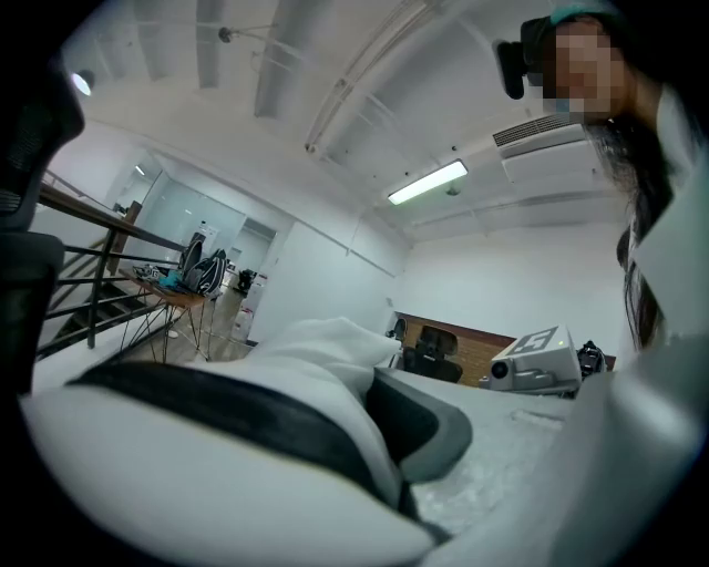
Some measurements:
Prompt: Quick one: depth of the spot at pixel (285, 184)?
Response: It's roughly 2.25 meters from the lens.

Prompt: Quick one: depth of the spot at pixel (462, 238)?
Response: It's roughly 2.73 meters from the lens.

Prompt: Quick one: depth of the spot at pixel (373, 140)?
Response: It's roughly 1.93 meters from the lens.

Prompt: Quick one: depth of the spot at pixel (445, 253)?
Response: It's roughly 2.92 meters from the lens.

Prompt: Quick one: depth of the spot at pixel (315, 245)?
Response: It's roughly 2.65 meters from the lens.

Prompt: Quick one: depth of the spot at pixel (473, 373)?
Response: It's roughly 1.84 meters from the lens.

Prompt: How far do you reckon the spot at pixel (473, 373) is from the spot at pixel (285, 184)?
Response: They're about 3.89 meters apart.

